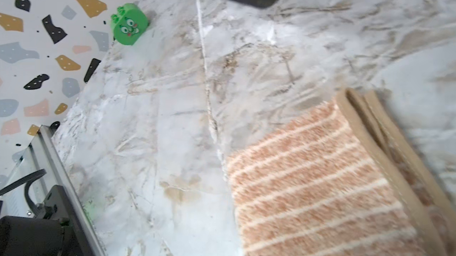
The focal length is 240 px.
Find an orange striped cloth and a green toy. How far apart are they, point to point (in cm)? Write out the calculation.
Orange striped cloth: at (344, 208), depth ≈ 15.6 cm
Green toy: at (130, 21), depth ≈ 39.8 cm
Offset in the image plane ≈ 34.6 cm
Depth offset = 39.8 - 15.6 = 24.2 cm
Distance = √(offset in the image plane² + depth offset²) = √(34.6² + 24.2²) = 42.2 cm
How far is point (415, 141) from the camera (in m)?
0.16
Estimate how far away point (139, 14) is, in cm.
40.1
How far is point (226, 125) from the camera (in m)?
0.24
